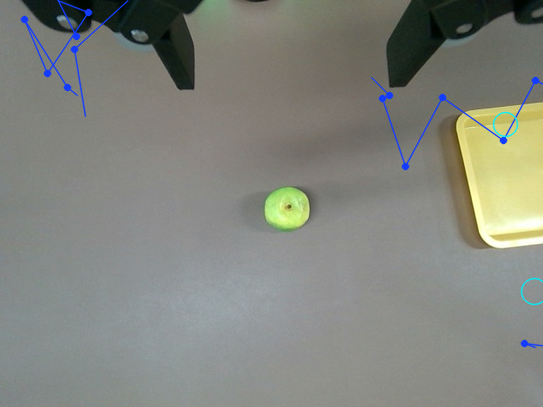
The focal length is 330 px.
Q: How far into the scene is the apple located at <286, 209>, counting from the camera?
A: Roughly 55.1 centimeters.
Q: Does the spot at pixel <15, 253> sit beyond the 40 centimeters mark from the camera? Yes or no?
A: Yes.
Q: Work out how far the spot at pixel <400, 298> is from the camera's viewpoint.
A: Roughly 59.2 centimeters.
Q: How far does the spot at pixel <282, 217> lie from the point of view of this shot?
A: Roughly 54.8 centimeters.
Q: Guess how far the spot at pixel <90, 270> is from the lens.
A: Roughly 59.3 centimeters.
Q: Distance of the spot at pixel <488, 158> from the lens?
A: Roughly 63.4 centimeters.
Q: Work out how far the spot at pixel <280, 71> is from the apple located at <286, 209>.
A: Roughly 30.0 centimeters.
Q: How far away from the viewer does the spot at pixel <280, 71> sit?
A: Roughly 66.4 centimeters.
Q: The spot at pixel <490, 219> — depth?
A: Roughly 61.4 centimeters.
